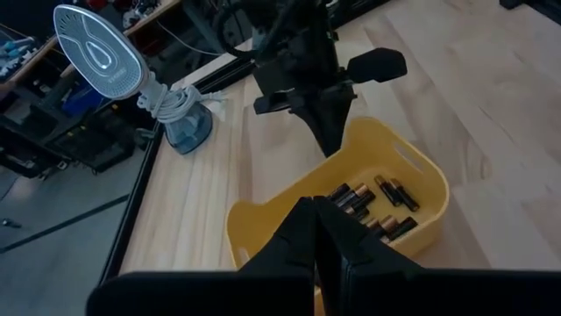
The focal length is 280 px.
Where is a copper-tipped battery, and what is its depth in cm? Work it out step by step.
Position in the image: (409, 202)
Endpoints: (391, 180), (416, 210)
Apparent size = √((416 − 391)² + (210 − 180)²) = 39 px
Physical size ≈ 4.2 cm
Depth = focal length × physical size / apparent size = 280 × 4.2 / 39 = 30.2 cm
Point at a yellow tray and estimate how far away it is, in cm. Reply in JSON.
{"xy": [377, 153], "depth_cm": 33.4}
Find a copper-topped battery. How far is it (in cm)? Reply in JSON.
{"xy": [351, 196], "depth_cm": 33.6}
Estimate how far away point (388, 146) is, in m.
0.306
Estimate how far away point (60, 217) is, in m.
2.748
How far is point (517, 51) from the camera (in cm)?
35.5
